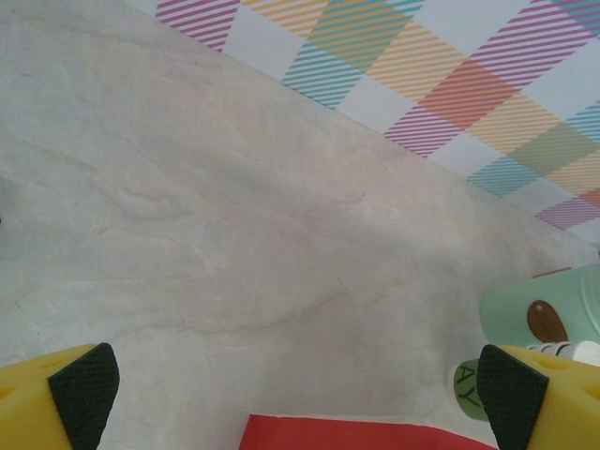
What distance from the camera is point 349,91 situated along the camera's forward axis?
507 mm

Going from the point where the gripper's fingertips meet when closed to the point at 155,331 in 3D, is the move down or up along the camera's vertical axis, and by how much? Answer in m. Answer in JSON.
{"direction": "down", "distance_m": 0.060}

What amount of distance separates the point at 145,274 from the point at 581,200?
0.70m

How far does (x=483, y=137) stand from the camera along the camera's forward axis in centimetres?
53.8

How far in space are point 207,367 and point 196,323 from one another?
0.04m

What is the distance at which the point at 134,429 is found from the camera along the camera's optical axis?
29.7cm

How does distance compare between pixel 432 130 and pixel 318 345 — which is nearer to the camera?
pixel 318 345

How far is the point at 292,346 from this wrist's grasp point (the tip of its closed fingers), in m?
0.30

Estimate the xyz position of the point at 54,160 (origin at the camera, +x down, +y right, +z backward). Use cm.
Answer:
(-6.2, -22.7, -34.5)

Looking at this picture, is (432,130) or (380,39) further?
(432,130)

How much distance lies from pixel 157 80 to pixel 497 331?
0.54m

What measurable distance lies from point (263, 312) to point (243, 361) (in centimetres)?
5.2

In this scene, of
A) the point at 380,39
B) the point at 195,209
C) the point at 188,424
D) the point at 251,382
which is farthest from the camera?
the point at 380,39

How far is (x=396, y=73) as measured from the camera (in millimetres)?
470

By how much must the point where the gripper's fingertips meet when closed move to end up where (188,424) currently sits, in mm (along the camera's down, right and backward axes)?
(136, -92, -223)

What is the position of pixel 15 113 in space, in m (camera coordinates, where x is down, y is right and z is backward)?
(-0.106, -0.264, -0.344)

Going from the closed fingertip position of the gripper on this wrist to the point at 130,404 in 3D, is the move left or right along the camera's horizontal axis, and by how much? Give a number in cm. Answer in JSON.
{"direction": "left", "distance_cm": 13.7}

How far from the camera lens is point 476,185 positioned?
0.63 meters

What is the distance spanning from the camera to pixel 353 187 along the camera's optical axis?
1.649ft

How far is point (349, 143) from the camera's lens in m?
0.53

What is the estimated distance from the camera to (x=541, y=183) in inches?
23.76

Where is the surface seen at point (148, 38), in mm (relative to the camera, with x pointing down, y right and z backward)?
(-227, -177, -442)

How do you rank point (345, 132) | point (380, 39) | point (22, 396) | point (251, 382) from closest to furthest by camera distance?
point (22, 396), point (251, 382), point (380, 39), point (345, 132)

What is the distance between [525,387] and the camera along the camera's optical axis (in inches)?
3.01

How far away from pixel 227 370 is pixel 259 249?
128 millimetres

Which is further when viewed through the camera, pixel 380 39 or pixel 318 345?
pixel 380 39

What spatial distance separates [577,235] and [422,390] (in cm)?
52.7
